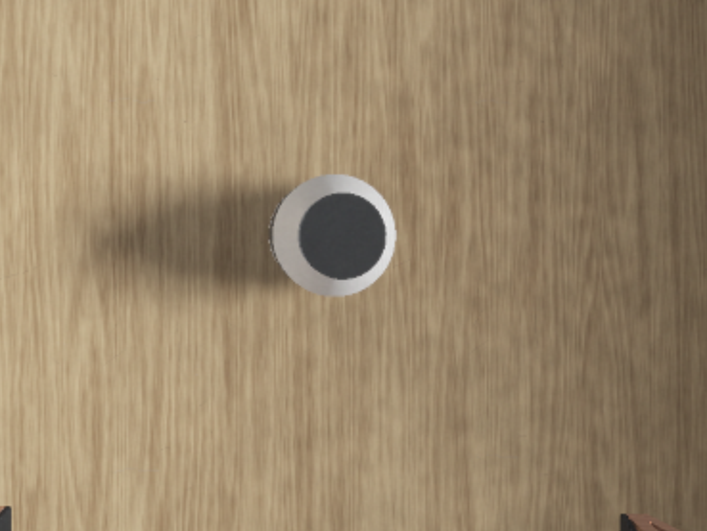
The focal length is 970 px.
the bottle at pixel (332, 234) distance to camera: 13.0 inches
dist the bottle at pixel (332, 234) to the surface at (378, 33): 5.5 inches
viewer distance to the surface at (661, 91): 17.6 inches
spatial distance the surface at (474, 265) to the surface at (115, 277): 6.3 inches
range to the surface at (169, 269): 16.8 inches
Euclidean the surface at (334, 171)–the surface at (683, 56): 6.8 inches
